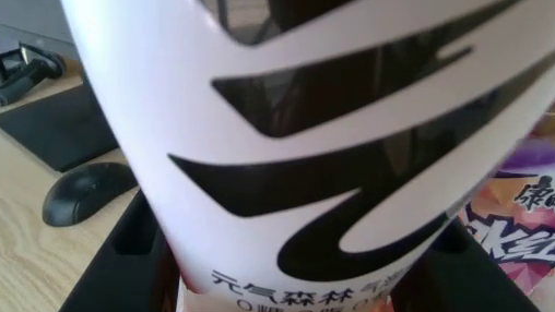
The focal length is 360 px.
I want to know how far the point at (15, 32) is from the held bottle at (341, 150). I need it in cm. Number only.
57
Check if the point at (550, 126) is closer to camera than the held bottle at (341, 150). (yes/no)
No
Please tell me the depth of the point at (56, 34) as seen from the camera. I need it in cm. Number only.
40
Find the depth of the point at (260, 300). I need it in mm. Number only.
73
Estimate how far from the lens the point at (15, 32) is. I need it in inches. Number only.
18
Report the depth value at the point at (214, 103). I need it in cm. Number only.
4
